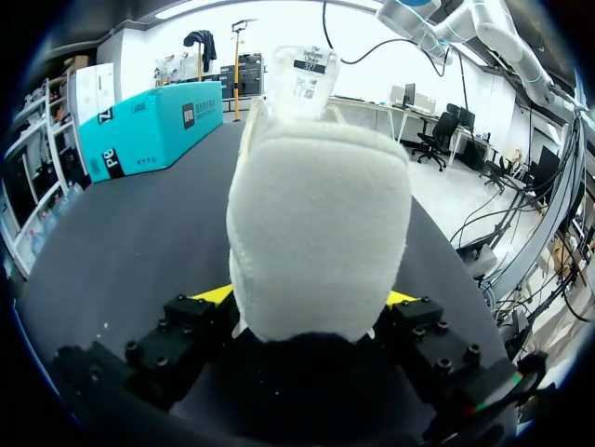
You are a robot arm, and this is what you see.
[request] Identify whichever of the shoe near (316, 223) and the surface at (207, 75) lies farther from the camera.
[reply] The surface at (207, 75).
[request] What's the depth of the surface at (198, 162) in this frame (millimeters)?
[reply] 316mm.
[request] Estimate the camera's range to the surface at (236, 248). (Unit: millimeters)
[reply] 55mm.
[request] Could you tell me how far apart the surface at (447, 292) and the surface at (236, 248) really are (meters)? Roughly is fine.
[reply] 0.18m.
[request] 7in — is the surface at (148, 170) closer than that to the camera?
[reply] No.
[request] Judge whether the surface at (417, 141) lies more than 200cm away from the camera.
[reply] Yes.
